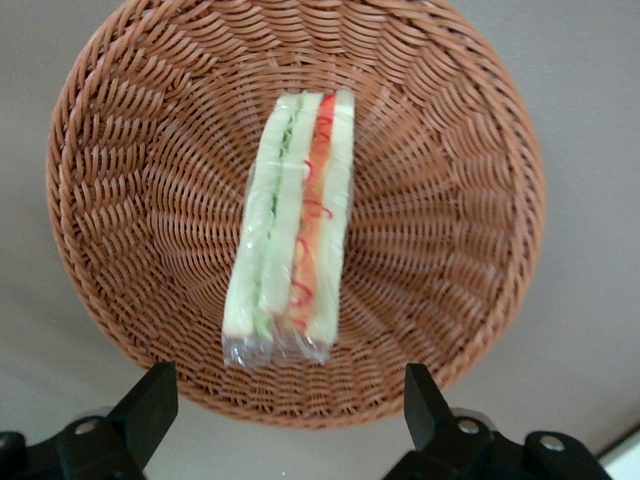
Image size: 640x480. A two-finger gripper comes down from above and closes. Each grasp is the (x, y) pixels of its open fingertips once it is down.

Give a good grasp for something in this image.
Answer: [[214, 329], [369, 257]]

